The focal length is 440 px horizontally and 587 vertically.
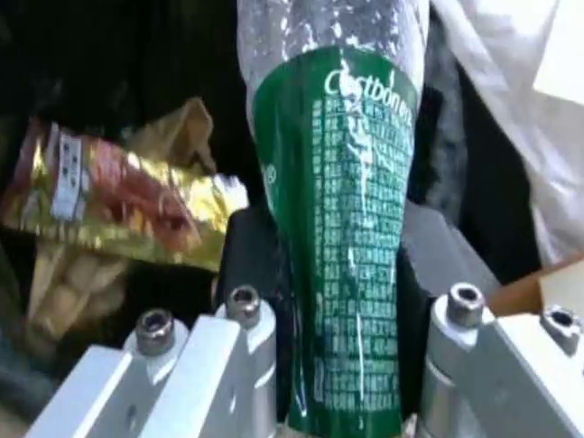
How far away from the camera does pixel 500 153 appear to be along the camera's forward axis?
0.707 metres

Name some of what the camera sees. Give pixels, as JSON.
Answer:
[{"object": "gold wrapper", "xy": [115, 194]}]

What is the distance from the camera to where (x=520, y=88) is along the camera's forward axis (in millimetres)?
617

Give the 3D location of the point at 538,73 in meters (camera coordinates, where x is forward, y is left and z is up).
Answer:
(0.568, -0.320, 0.142)

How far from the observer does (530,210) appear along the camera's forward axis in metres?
0.766

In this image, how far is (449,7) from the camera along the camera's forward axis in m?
0.599

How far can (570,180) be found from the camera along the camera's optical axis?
2.110 ft

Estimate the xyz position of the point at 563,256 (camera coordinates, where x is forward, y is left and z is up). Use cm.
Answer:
(78.8, -48.7, -5.0)

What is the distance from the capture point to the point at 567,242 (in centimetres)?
78.3

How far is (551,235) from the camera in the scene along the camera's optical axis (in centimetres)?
78.5

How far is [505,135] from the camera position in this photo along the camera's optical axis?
2.237ft
